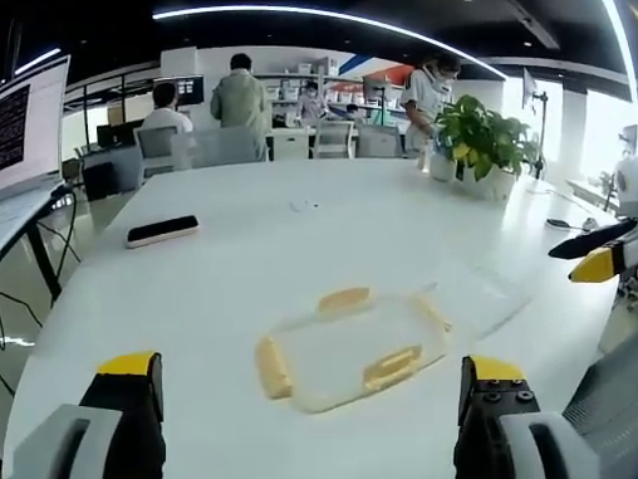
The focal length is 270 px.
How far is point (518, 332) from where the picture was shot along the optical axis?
0.24 meters

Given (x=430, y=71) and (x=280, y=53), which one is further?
(x=280, y=53)

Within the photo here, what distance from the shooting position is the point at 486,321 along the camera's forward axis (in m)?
0.27

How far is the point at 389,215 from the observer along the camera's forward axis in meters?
0.57

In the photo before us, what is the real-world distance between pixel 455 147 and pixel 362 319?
2.247 ft

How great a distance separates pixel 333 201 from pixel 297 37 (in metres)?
5.25

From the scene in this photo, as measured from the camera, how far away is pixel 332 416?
0.18 m

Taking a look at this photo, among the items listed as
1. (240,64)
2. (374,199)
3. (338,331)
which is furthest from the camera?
(240,64)

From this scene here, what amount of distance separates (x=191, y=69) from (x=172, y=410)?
5.68 m

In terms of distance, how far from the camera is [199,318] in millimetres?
271

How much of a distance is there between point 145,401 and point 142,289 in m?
0.31

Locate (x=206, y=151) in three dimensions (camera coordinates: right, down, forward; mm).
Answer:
(-597, -465, 1272)

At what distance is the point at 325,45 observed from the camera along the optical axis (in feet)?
14.23

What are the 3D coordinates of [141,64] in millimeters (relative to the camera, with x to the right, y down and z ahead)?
(-3577, -3504, 3581)

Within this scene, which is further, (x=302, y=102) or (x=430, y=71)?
(x=302, y=102)

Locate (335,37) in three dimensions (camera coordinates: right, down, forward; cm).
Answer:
(35.9, -403.7, 419.2)

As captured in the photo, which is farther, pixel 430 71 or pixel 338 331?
pixel 430 71

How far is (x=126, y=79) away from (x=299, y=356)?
613.0 cm

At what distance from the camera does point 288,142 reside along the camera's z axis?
306.6 cm

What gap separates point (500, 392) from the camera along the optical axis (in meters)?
0.07

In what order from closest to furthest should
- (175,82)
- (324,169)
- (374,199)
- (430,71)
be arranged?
(374,199) < (324,169) < (430,71) < (175,82)

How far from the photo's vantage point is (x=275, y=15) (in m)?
3.61

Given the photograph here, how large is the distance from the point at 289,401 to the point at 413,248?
0.33 m
